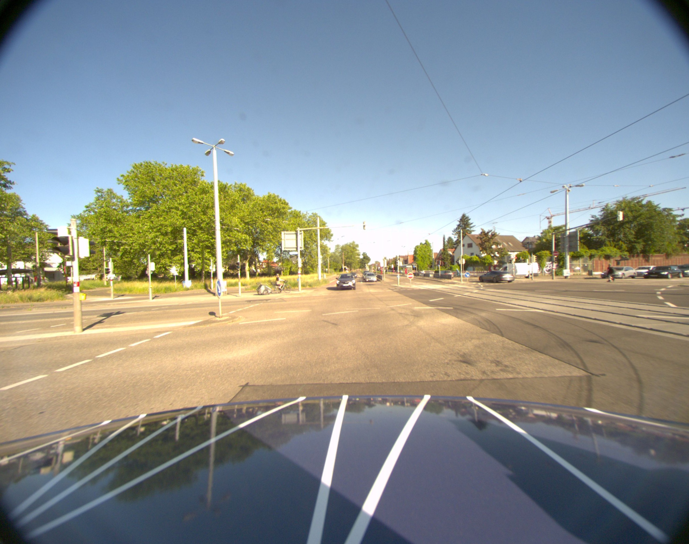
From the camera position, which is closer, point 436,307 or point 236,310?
point 436,307

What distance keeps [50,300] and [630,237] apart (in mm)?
83923

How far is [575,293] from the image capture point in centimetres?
1511

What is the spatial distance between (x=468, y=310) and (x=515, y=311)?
5.40 feet

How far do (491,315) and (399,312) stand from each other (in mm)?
3278

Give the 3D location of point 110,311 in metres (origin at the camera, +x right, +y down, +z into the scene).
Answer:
(-13.11, 2.04, 13.46)

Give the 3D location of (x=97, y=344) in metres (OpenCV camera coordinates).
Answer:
(-6.49, 1.83, 6.31)

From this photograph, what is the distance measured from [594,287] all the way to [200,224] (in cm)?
4122

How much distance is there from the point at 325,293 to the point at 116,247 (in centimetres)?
3156

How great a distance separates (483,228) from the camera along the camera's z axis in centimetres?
5269

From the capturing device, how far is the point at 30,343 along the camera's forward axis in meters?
6.50

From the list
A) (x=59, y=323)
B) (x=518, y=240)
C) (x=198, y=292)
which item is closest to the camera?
(x=59, y=323)

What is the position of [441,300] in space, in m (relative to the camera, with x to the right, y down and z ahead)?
(5.31, 1.43, 13.38)

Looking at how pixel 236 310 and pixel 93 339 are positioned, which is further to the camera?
pixel 236 310

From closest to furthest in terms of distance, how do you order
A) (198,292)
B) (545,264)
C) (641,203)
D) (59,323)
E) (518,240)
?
(59,323), (198,292), (545,264), (641,203), (518,240)

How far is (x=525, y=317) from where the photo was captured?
8.17 metres

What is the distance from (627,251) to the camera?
49.2 metres

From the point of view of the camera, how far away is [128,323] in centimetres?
920

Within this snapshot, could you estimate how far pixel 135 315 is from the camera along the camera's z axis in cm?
1152

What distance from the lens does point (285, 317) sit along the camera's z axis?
9.32 metres

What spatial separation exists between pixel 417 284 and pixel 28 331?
2832 cm

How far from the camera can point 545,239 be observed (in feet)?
190

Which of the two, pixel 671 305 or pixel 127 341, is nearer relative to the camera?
pixel 127 341
